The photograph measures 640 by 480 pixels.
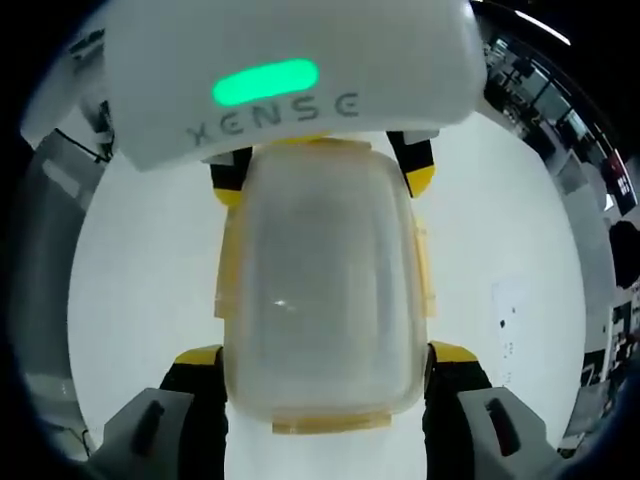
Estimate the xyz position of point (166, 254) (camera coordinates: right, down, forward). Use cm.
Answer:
(-15.6, 0.7, 16.9)

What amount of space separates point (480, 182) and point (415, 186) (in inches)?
9.67

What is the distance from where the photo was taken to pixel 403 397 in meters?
0.089

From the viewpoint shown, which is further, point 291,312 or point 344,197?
point 344,197

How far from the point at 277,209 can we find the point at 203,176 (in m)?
0.151

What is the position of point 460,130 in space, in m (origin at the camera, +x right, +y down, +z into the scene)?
(0.277, -0.235, 0.313)

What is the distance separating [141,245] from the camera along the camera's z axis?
16.8cm

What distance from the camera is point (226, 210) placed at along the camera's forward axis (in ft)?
0.633

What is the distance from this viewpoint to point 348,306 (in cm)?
10.5

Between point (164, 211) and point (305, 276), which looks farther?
point (164, 211)

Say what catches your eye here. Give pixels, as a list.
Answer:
- green light (265, 80)
- white tabletop (510, 250)

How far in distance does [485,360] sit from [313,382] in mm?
221

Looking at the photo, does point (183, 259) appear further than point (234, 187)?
Yes

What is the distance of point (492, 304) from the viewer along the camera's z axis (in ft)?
0.633

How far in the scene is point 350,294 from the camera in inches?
4.22

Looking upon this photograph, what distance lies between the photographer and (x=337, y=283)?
108 mm

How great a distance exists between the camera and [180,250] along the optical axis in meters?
0.173

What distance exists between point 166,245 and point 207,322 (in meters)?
0.090
